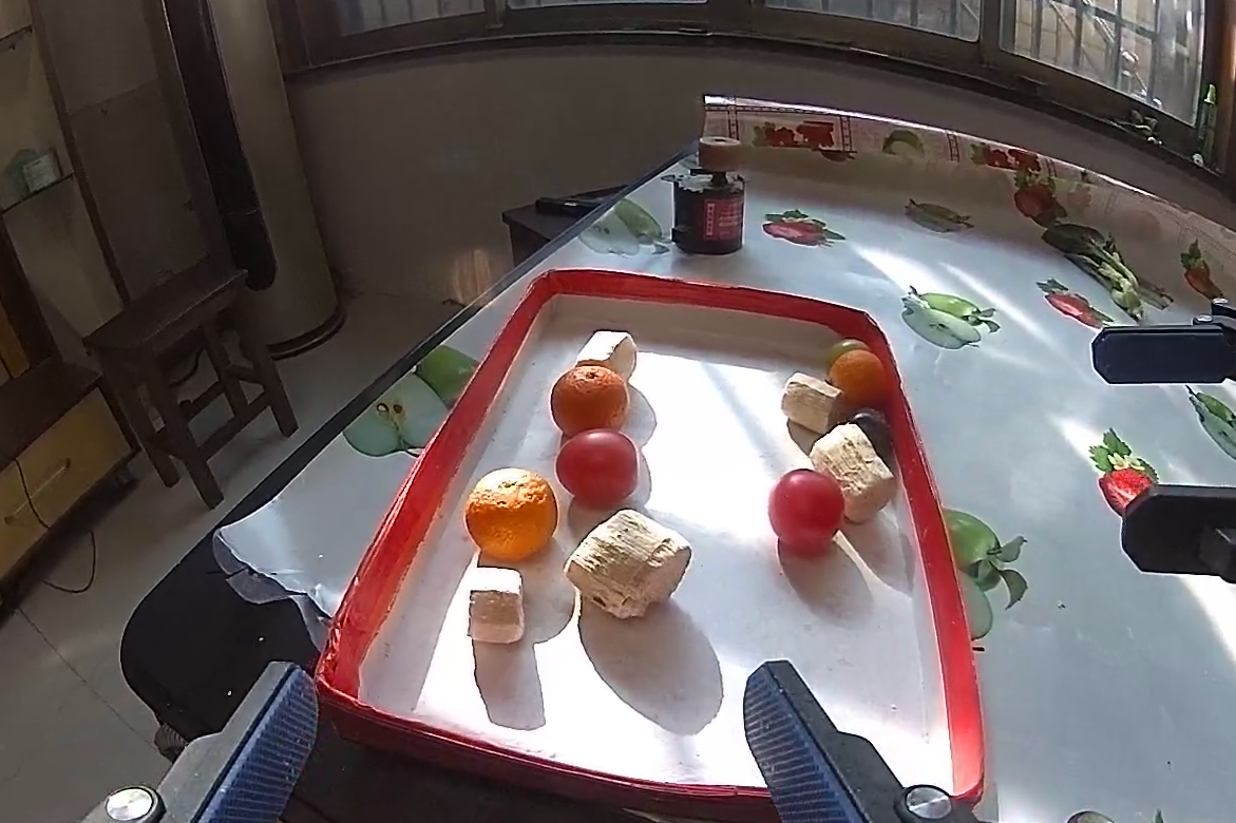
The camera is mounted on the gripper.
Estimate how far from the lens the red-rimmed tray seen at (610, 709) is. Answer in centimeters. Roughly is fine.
20 cm

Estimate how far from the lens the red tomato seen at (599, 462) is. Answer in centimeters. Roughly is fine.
26 cm

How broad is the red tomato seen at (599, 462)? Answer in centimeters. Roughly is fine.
3 cm

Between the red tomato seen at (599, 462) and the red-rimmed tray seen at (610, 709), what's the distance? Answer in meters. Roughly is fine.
0.10 m

